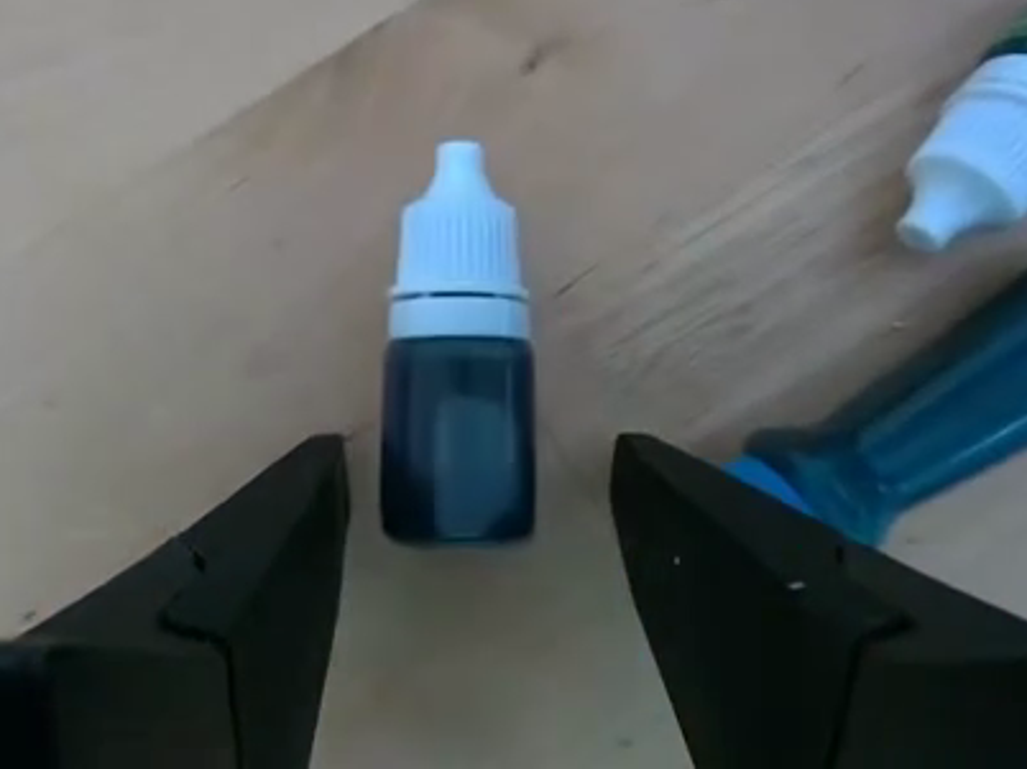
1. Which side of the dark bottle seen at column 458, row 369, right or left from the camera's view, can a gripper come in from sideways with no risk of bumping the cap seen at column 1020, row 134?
left
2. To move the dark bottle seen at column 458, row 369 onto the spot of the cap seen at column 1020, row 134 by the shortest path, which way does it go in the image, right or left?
right
